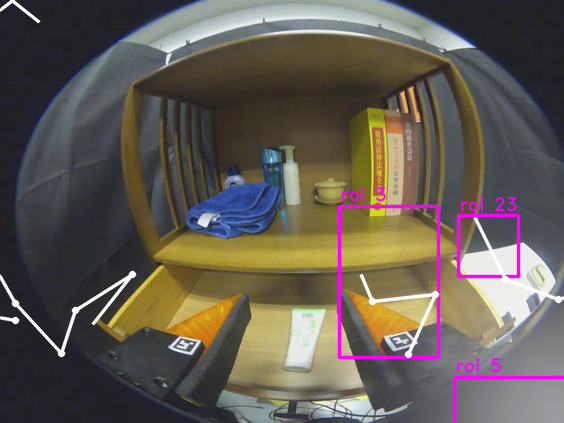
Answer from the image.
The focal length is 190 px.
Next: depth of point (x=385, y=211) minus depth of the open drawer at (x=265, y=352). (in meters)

about 0.170 m

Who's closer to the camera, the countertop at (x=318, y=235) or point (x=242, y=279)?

the countertop at (x=318, y=235)

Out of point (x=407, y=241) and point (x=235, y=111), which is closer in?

point (x=407, y=241)

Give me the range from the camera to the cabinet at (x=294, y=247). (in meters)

about 0.293 m

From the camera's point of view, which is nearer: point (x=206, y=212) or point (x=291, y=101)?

point (x=206, y=212)

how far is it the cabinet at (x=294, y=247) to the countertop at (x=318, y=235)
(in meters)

about 0.056 m

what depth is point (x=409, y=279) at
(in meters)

about 0.315 m

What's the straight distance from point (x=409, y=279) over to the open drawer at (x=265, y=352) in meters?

about 0.324 m

